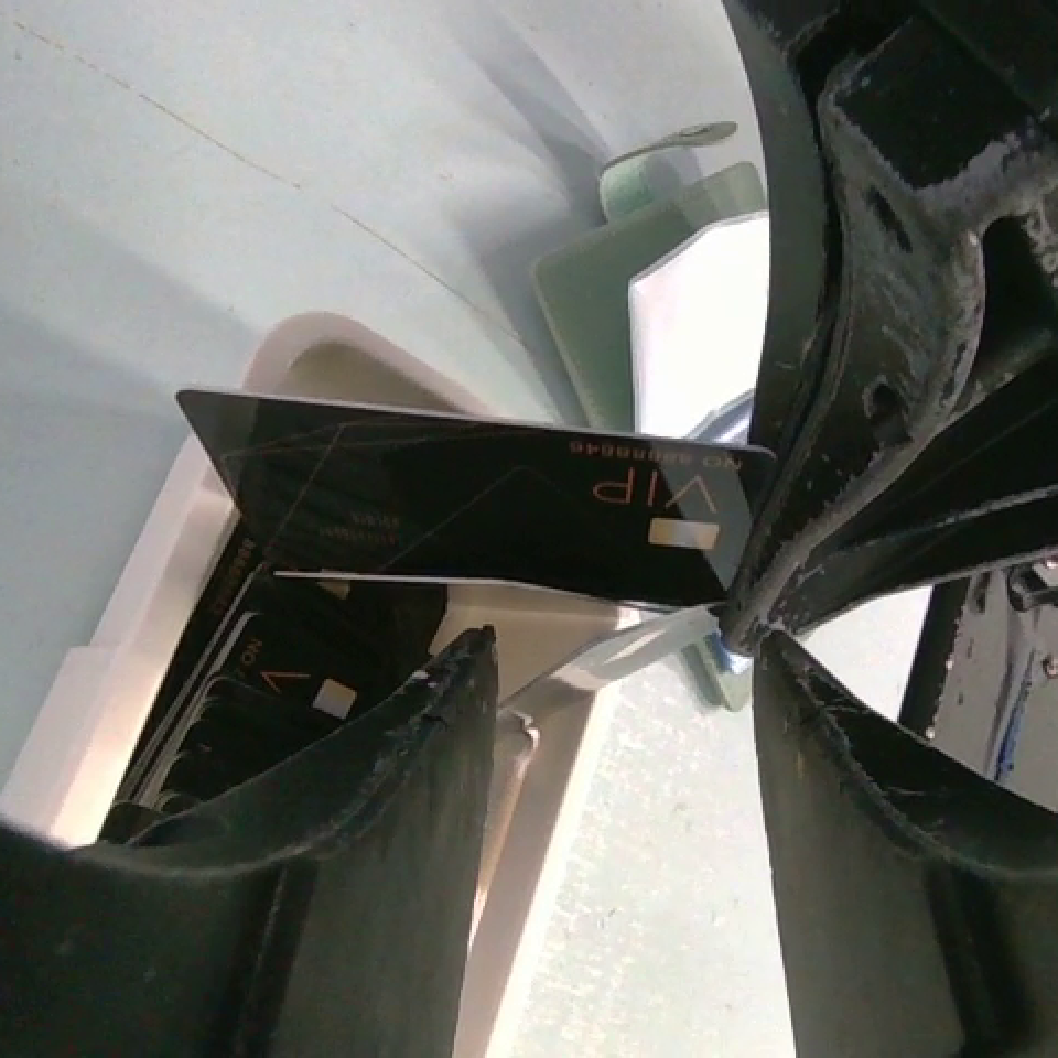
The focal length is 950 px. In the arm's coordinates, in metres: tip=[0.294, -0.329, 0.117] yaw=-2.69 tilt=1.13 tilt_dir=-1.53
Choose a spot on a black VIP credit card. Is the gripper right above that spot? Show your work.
Black VIP credit card: at (395, 494)
Where the gripper would land: (342, 646)
Offset right in the picture ≈ -0.033 m, ignoring height (the point only appears right of the landing spot because of the viewpoint)
Offset up in the picture ≈ 0.023 m
Picture right, in the arm's axes = (cos(yaw), sin(yaw)) = (cos(-2.69), sin(-2.69)) = (-0.900, -0.436)
Picture up, in the arm's axes = (-sin(yaw), cos(yaw)) = (0.436, -0.900)
Move = offset right × picture right + offset up × picture up = -0.033 × (-0.900, -0.436) + 0.023 × (0.436, -0.900) = (0.040, -0.006) m
Target = tip + move = (0.294, -0.329) + (0.040, -0.006) = (0.334, -0.335) m
Distance to move = √(0.040² + (-0.006)²) = 0.040 m
Lined up (within 0.02 m)? 0.040 ≥ 0.02, so no
